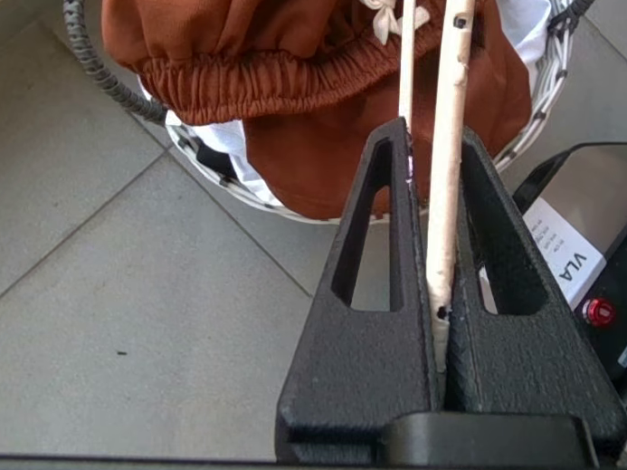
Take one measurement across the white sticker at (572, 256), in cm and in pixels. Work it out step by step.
Physical size: about 10.0 cm
Edge pixels: (542, 199), (590, 288)
Size in the image = sqrt((590 - 542)^2 + (288 - 199)^2) = 101 px
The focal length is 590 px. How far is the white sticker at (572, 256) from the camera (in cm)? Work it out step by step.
Distance = focal length * physical size / size in the image = 590 * 10.0 / 101 = 58.4 cm
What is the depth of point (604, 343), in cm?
58.3
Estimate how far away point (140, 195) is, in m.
0.762
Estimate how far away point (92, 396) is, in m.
0.710
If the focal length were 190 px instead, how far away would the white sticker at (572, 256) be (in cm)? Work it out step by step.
Distance = focal length * physical size / size in the image = 190 * 10.0 / 101 = 18.8 cm
